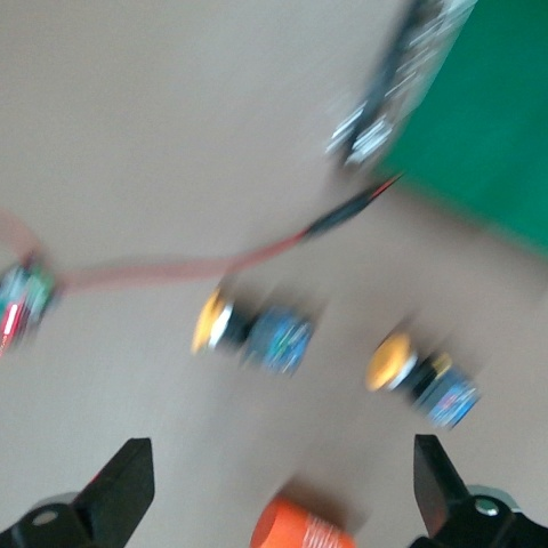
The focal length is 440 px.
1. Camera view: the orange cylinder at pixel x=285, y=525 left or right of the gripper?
Left.
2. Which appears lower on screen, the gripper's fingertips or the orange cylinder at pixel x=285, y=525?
The orange cylinder at pixel x=285, y=525.
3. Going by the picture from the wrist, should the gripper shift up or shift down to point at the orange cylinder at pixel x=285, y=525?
Down.
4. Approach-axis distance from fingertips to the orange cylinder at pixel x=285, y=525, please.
7.1 in.
